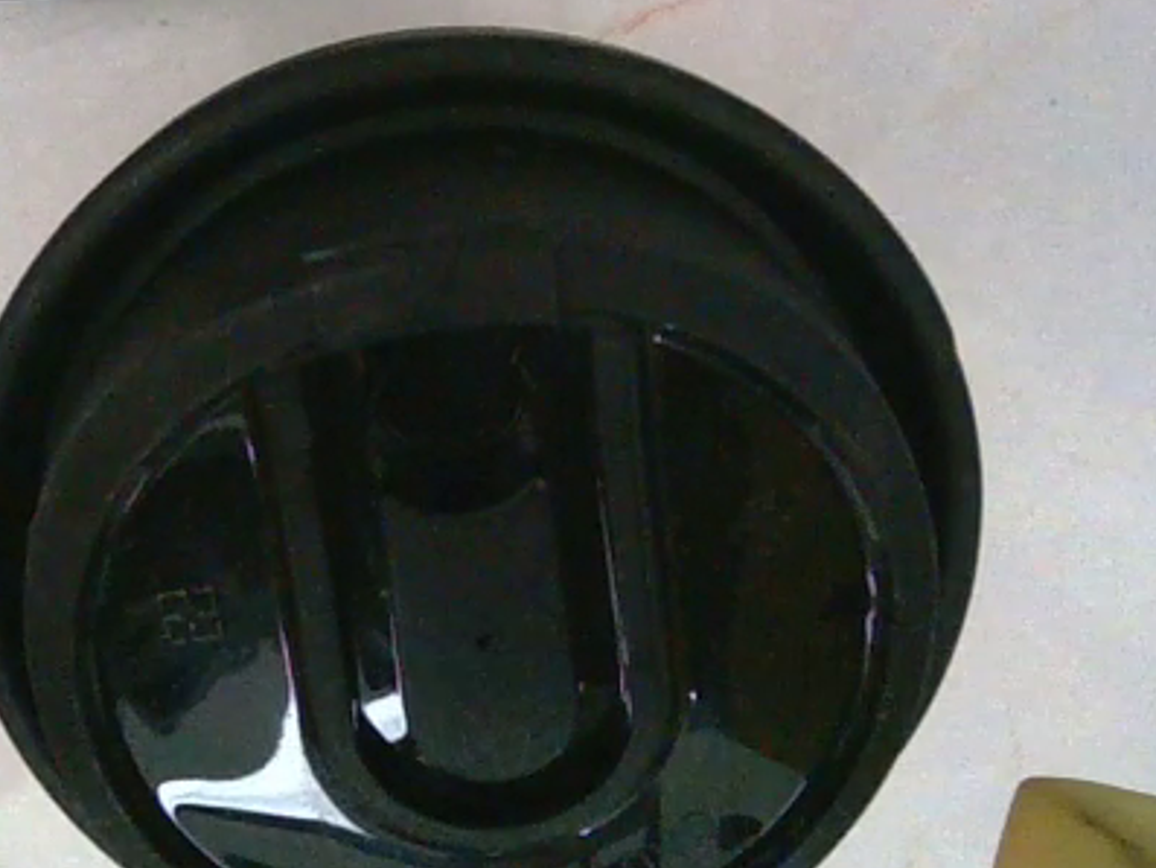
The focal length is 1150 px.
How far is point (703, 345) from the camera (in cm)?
8.1
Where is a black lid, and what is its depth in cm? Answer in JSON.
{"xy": [470, 461], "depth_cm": 8.4}
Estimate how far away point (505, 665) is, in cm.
9.0
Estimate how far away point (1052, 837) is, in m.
0.087
